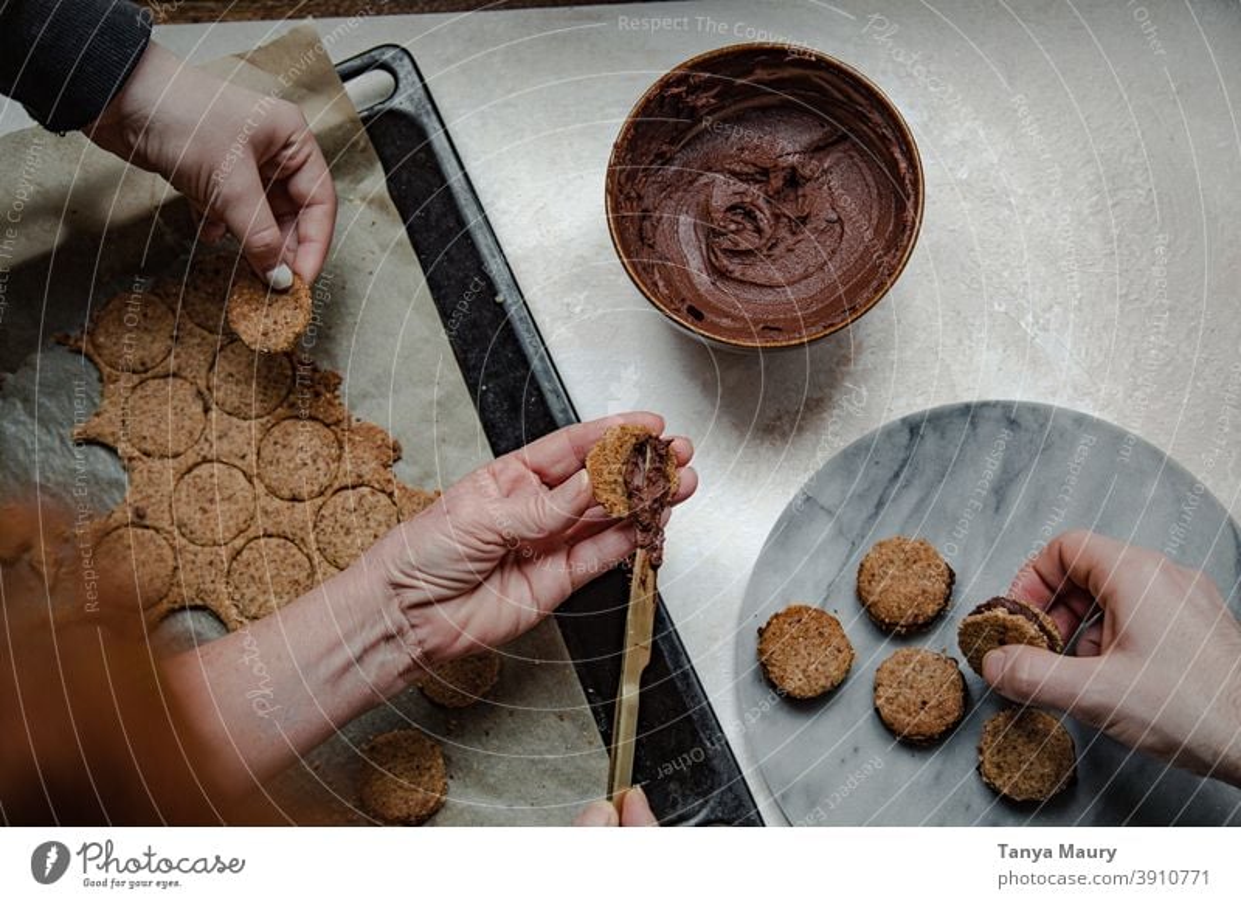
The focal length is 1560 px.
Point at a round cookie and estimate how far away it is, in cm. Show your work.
Location: (1005, 629)
Opposite edges: (957, 633), (1055, 624)
Size in the image = √((1055 − 957)² + (633 − 624)²) = 98 px
Real size ≈ 4.3 cm
Distance = focal length × real size / size in the image = 1560 × 4.3 / 98 = 68.4 cm
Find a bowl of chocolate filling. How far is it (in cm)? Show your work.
Location: (763, 196)
Opposite edges: (605, 199), (922, 190)
Size in the image = √((922 − 605)² + (199 − 190)²) = 317 px
Real size ≈ 14.7 cm
Distance = focal length × real size / size in the image = 1560 × 14.7 / 317 = 72.3 cm
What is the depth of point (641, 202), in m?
0.722
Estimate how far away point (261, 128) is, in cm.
70.9
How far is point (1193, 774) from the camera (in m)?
0.700
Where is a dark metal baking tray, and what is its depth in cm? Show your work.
Location: (523, 418)
Opposite edges: (368, 51), (709, 821)
Size in the image = √((709 − 368)² + (821 − 51)²) = 842 px
Real size ≈ 40.2 cm
Distance = focal length × real size / size in the image = 1560 × 40.2 / 842 = 74.5 cm
